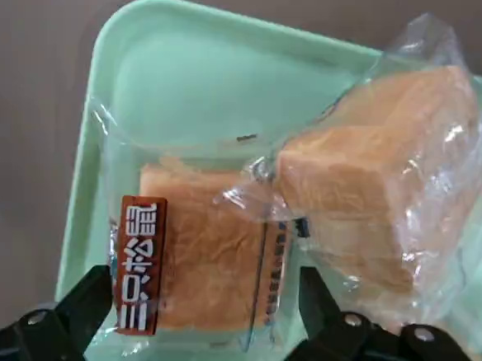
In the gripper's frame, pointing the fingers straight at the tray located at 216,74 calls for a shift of 0.004 meters to the right and 0.098 meters up.
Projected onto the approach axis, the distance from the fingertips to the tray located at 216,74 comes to 0.030 meters.
